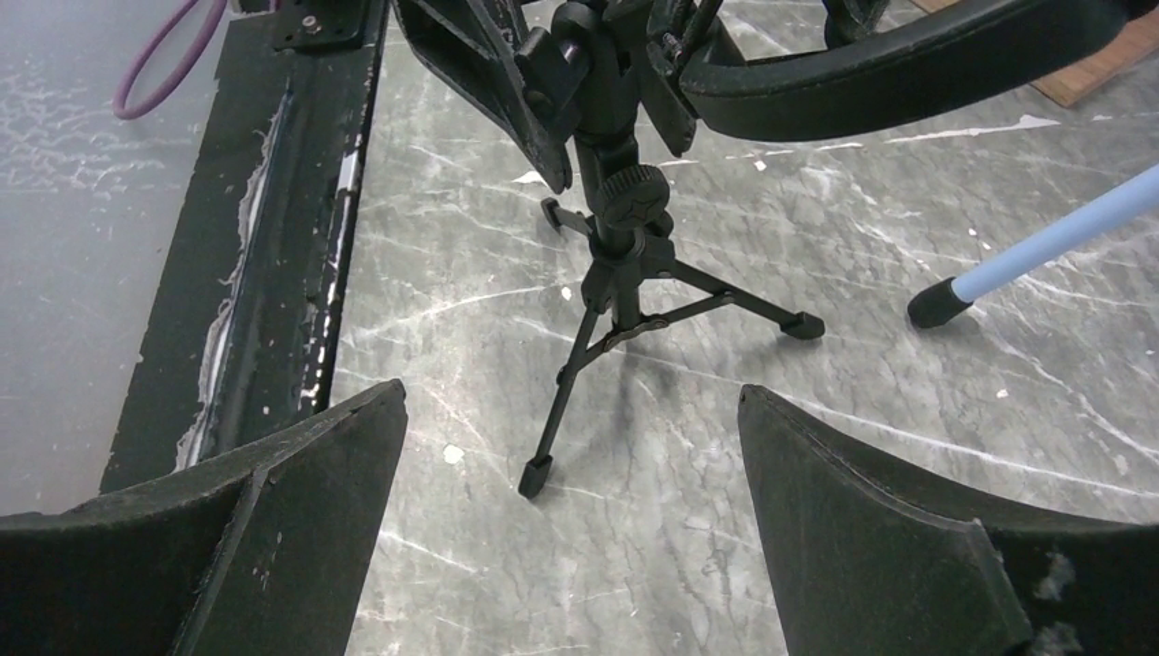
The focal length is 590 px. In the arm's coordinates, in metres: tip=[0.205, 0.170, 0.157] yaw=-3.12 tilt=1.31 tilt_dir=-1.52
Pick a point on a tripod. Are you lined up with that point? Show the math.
Tripod: at (615, 260)
Going straight down, the gripper lands at: (613, 498)
Gap right in the picture ≈ 0.010 m
Gap up in the picture ≈ 0.074 m
Picture right, in the arm's axes = (cos(yaw), sin(yaw)) = (cos(-3.12), sin(-3.12)) = (-1.000, -0.022)
Picture up, in the arm's axes = (-sin(yaw), cos(yaw)) = (0.022, -1.000)
Move = gap right · picture right + gap up · picture up = 0.010 · (-1.000, -0.022) + 0.074 · (0.022, -1.000) = (-0.008, -0.074) m
Goal = tip + move = (0.205, 0.170) + (-0.008, -0.074) = (0.197, 0.096) m
Length of the move = √((-0.008)² + (-0.074)²) = 0.074 m
Lined up (within 0.02 m)? 0.074 ≥ 0.02, so no
